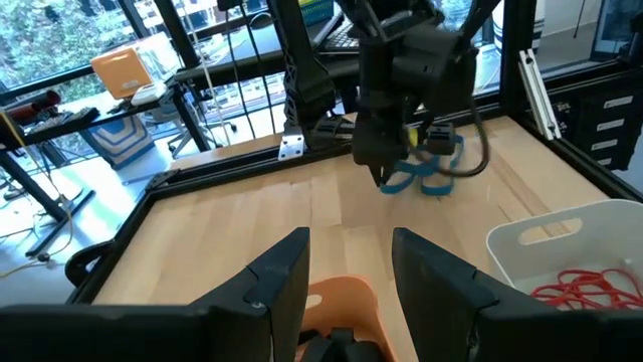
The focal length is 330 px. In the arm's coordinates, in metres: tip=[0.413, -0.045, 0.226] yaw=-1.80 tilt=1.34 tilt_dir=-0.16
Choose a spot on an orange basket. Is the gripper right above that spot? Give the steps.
Orange basket: at (343, 298)
Where the gripper would land: below the image
Offset right in the image ≈ -0.040 m
Offset up in the image ≈ 0.112 m
Image right, in the arm's axes = (cos(yaw), sin(yaw)) = (cos(-1.80), sin(-1.80)) = (-0.227, -0.974)
Image up, in the arm's axes = (-sin(yaw), cos(yaw)) = (0.974, -0.227)
Move = offset right × image right + offset up × image up = -0.040 × (-0.227, -0.974) + 0.112 × (0.974, -0.227) = (0.118, 0.014) m
New position = tip + move = (0.413, -0.045) + (0.118, 0.014) = (0.531, -0.031) m
Distance to move = √(0.118² + 0.014²) = 0.119 m
Lined up (within 0.02 m)? 0.119 ≥ 0.02, so no
